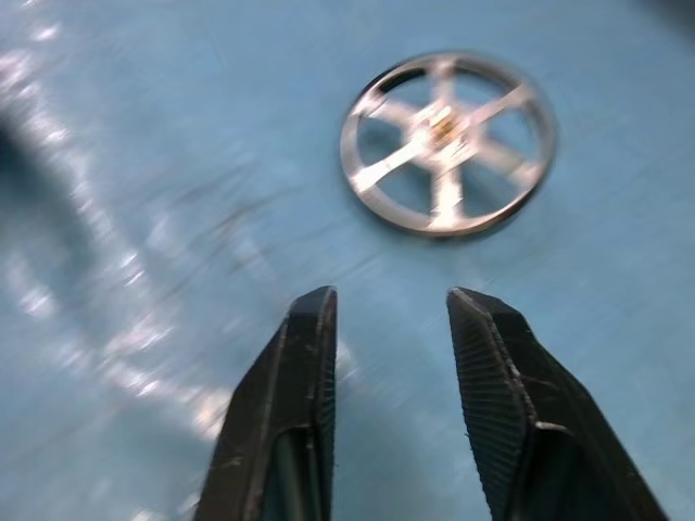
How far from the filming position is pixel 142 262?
16.3cm

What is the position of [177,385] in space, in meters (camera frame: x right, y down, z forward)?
(-0.056, 0.041, 0.145)

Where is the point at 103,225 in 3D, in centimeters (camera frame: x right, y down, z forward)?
(-9.4, -1.5, 16.7)

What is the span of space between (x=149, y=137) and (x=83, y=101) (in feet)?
0.120

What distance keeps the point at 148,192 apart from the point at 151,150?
0.023 m

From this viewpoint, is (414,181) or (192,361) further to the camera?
(414,181)

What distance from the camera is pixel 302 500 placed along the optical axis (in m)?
0.064

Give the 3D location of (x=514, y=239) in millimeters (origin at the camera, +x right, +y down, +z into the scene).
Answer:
(75, -11, 186)

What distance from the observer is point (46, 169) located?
0.569 feet

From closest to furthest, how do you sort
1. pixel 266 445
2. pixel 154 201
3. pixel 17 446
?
pixel 266 445
pixel 17 446
pixel 154 201

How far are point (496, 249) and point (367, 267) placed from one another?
5.7 cm

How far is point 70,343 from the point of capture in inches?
5.74

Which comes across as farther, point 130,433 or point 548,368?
point 130,433

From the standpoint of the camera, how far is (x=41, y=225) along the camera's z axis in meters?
0.163

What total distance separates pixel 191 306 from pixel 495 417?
12.0cm

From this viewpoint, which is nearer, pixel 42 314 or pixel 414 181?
pixel 42 314

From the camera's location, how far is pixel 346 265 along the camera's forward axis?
6.88 inches

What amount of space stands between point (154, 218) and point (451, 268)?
0.122m

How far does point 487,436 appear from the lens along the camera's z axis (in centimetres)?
7.4

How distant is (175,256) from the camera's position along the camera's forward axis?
0.545 feet

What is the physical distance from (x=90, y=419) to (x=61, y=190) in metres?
0.093

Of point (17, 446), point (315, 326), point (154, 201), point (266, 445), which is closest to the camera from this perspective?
point (266, 445)

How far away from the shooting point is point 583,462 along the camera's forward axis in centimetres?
5.6
